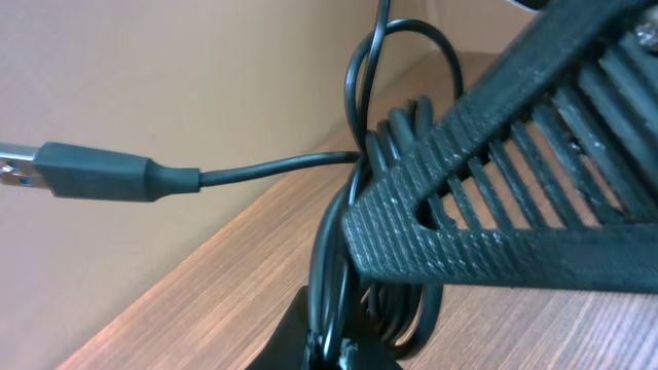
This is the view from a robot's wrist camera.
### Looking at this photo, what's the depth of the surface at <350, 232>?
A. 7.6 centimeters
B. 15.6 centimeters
A. 7.6 centimeters

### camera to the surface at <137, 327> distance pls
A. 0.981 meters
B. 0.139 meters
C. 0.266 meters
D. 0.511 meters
D. 0.511 meters

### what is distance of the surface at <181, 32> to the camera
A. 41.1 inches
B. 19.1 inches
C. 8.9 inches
B. 19.1 inches

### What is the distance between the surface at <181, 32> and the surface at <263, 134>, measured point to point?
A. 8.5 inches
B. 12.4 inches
A. 8.5 inches

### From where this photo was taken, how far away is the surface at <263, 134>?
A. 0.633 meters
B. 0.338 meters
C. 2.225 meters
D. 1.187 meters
A. 0.633 meters

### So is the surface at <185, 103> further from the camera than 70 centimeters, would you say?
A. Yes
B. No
B. No

